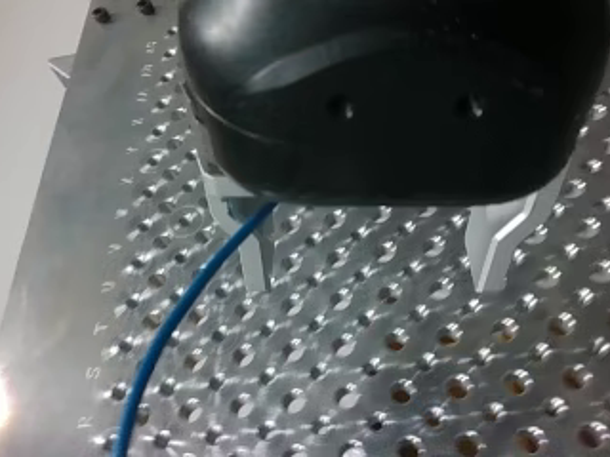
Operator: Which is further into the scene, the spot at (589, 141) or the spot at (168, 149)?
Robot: spot at (168, 149)
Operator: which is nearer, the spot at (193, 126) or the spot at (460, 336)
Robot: spot at (460, 336)
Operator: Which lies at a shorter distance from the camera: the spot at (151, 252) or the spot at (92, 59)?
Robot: spot at (151, 252)
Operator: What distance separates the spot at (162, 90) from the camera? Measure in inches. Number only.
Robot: 12.7
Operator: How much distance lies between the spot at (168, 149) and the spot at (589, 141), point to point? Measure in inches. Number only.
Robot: 7.8
